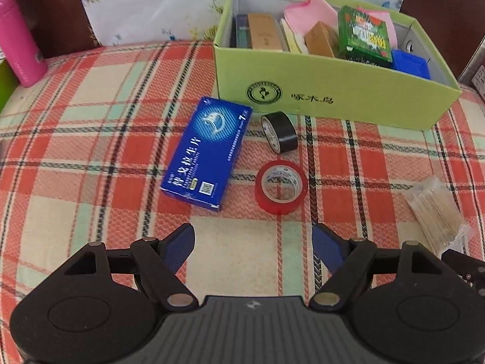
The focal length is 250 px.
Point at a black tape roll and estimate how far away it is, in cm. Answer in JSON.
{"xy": [279, 131], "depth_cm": 22.7}
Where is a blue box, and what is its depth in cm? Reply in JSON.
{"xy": [198, 173], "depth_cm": 21.5}
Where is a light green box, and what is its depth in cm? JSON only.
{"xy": [270, 81], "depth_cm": 22.7}
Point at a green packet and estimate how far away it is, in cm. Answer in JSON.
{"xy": [363, 36], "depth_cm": 22.3}
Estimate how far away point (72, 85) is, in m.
0.284
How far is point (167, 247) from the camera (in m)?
0.099
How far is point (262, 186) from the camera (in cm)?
21.4
